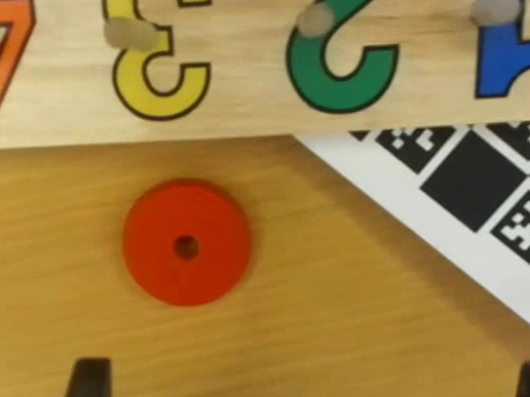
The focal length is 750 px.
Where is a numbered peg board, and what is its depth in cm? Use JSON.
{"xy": [233, 33], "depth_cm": 18.4}
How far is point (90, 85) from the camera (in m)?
0.192
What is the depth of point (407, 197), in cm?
20.2
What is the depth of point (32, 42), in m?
0.190
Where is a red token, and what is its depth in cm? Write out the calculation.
Location: (185, 222)
Endpoints: (121, 242), (253, 242)
Span in the image = 253 - 121 = 132 px
True span ≈ 3.7 cm
Depth = focal length * true span / span in the image = 750 * 3.7 / 132 = 21.0 cm
